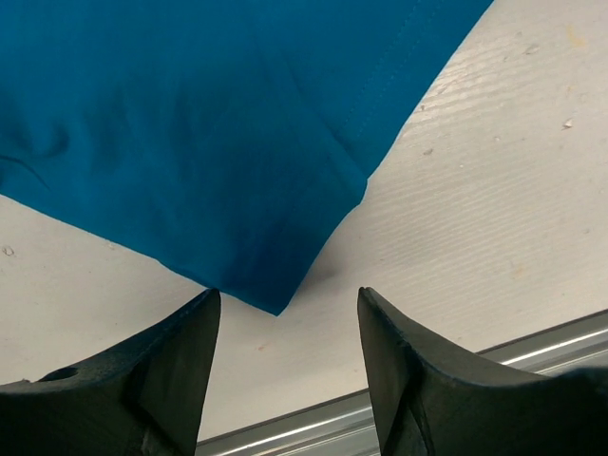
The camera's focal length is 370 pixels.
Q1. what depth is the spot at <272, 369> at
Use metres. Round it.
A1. 0.19 metres or so.

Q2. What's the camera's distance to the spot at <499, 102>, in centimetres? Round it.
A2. The camera is 14 centimetres from the spot at <499, 102>.

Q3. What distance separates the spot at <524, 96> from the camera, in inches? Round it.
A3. About 5 inches from the camera.

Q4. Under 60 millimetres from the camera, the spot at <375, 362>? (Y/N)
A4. N

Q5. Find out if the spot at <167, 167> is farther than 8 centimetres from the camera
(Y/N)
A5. Y

